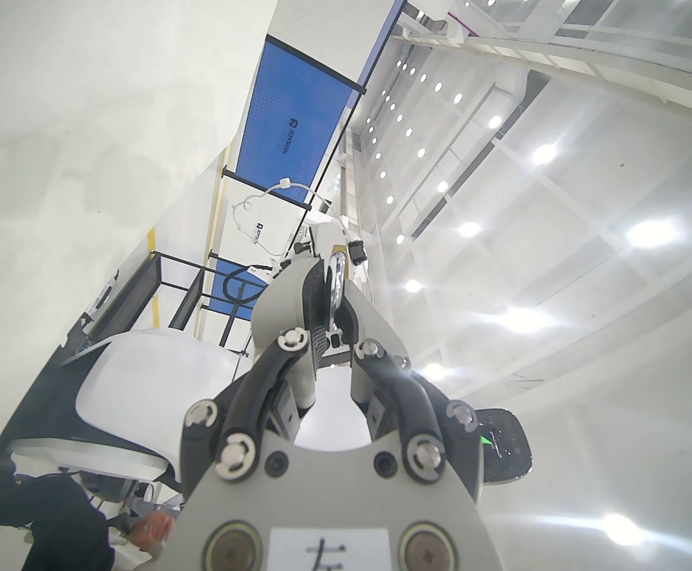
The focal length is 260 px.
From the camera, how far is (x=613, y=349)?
4274 millimetres

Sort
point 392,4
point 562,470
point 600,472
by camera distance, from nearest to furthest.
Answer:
point 392,4 < point 600,472 < point 562,470

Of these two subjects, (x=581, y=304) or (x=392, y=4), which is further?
(x=581, y=304)

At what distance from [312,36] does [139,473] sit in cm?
303.8

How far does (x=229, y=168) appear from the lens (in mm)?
3006

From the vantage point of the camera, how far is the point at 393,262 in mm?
8242

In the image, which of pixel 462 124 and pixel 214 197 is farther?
pixel 462 124

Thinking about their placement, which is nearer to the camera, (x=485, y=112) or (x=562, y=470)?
(x=562, y=470)

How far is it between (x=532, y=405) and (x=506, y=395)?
493 mm

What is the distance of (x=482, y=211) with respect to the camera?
6.472 m

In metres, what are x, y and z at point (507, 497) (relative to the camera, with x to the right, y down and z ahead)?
(3.585, 4.451, 5.074)

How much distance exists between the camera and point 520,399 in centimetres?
525.7

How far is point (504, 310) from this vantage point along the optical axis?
5.606m

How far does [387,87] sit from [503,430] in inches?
466.32

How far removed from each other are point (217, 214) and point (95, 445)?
3608 millimetres

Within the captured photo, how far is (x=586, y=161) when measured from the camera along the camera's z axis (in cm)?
485.2

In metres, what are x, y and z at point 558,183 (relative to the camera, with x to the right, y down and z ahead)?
(4.704, -2.169, 5.226)

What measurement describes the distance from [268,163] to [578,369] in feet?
21.009

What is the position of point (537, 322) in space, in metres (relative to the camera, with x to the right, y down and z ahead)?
(4.095, 0.761, 5.133)

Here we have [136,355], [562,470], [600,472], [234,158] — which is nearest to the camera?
[136,355]

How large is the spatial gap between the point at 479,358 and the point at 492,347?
384mm

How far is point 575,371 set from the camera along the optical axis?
468.4 centimetres

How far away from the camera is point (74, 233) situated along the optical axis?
0.172 metres
